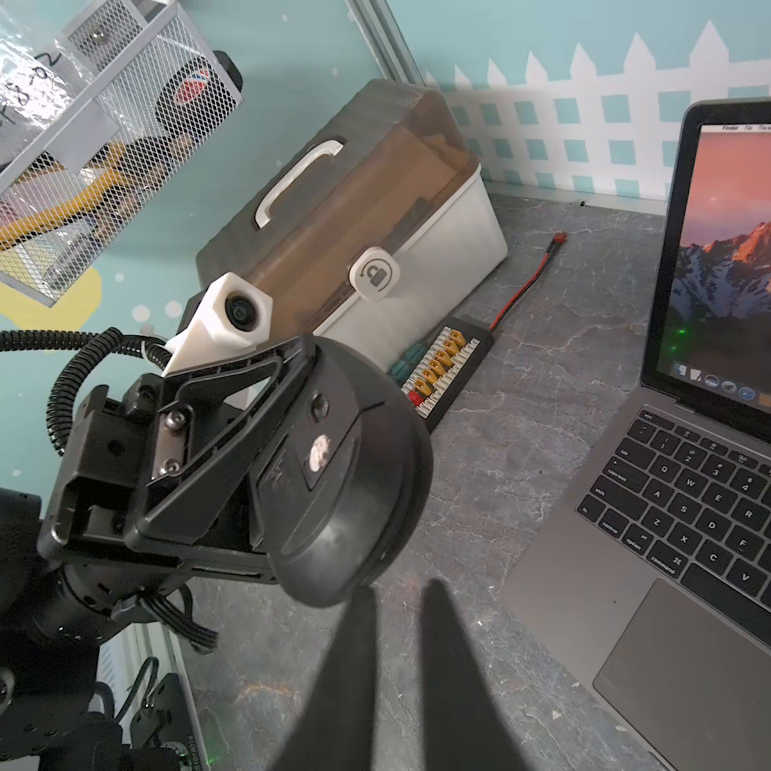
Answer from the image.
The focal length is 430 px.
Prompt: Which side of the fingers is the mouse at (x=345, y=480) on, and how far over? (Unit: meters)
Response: Left by 0.014m

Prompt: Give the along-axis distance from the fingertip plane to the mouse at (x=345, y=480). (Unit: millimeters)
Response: Approx. 22mm

